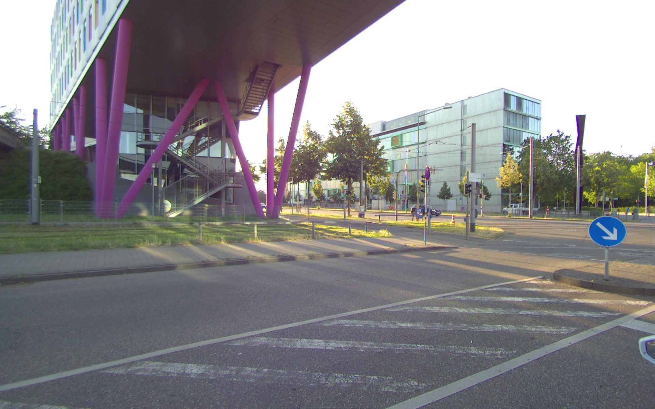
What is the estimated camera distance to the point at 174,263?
8.54 m

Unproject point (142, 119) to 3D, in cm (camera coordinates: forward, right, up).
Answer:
(3322, -1852, 831)

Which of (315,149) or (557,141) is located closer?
(315,149)

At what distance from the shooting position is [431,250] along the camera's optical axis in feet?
40.7

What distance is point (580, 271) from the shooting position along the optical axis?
7283 millimetres

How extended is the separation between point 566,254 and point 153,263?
12664 millimetres

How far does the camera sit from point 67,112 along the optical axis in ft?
130

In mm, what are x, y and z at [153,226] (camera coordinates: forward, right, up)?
(19458, -10222, -1104)

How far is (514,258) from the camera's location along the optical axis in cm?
1022

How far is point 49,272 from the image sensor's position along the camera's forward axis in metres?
7.15

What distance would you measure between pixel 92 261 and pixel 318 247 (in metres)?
6.47

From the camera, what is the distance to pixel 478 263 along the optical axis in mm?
9212

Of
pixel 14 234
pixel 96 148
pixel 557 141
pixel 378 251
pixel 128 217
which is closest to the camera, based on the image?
pixel 378 251

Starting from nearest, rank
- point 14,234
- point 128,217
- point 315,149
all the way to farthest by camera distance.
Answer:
point 14,234
point 128,217
point 315,149

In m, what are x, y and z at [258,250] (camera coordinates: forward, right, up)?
(10.77, -2.30, -1.33)

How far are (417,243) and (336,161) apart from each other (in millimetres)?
26384

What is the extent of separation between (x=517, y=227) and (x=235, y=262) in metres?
20.3

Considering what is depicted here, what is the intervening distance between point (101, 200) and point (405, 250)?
22732 millimetres

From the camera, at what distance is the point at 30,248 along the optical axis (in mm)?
9615

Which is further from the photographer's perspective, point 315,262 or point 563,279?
point 315,262

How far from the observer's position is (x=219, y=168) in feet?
102

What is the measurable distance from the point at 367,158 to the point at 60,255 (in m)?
32.9

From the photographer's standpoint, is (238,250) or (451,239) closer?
(238,250)
